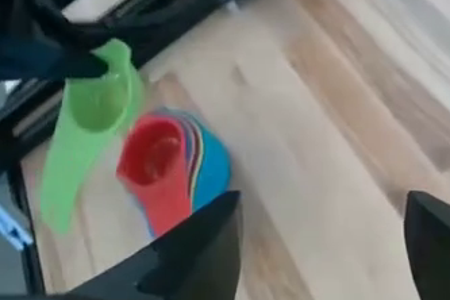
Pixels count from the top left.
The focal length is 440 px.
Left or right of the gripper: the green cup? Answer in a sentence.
For the green cup, it's left.
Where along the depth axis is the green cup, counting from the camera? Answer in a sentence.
The depth is 279 mm.
